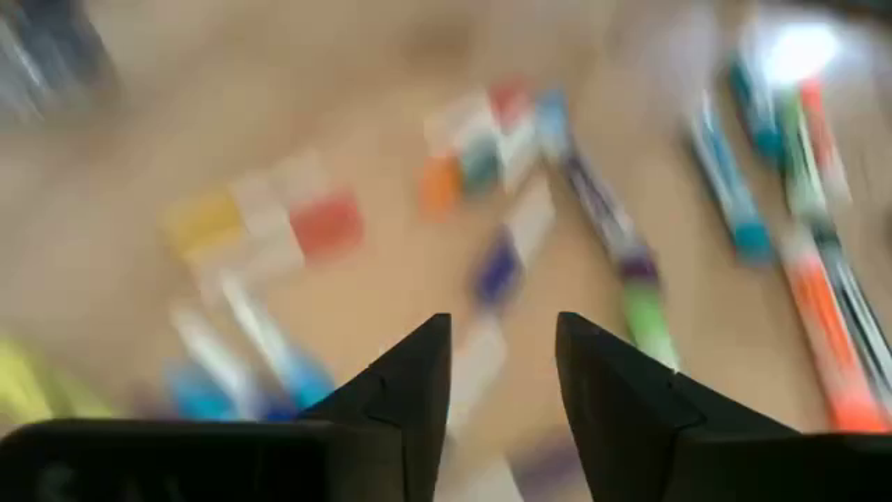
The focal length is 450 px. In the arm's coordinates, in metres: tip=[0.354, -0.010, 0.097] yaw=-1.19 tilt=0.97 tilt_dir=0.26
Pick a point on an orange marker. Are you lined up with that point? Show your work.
Orange marker: pixel (856, 412)
Spot straight below the gripper: (435, 435)
Error right in the image ≈ 0.206 m
Error up in the image ≈ 0.014 m
Image right, in the arm's axes = (cos(yaw), sin(yaw)) = (cos(-1.19), sin(-1.19)) = (0.372, -0.928)
Image up, in the arm's axes = (-sin(yaw), cos(yaw)) = (0.928, 0.372)
Move = error right · image right + error up · image up = 0.206 · (0.372, -0.928) + 0.014 · (0.928, 0.372) = (0.090, -0.186) m
Target = tip + move = (0.354, -0.010) + (0.090, -0.186) = (0.444, -0.196) m
Length of the move = √(0.090² + (-0.186)²) = 0.207 m
Lined up (within 0.02 m)? 0.207 ≥ 0.02, so no
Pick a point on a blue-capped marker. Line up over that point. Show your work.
Blue-capped marker: pixel (747, 229)
Spot straight below the gripper: (435, 435)
Error right in the image ≈ 0.187 m
Error up in the image ≈ 0.120 m
Image right, in the arm's axes = (cos(yaw), sin(yaw)) = (cos(-1.19), sin(-1.19)) = (0.372, -0.928)
Image up, in the arm's axes = (-sin(yaw), cos(yaw)) = (0.928, 0.372)
Move = error right · image right + error up · image up = 0.187 · (0.372, -0.928) + 0.120 · (0.928, 0.372) = (0.181, -0.129) m
Target = tip + move = (0.354, -0.010) + (0.181, -0.129) = (0.535, -0.139) m
Length of the move = √(0.181² + (-0.129)²) = 0.222 m
Lined up to begin with (within 0.02 m)? 0.222 ≥ 0.02, so no
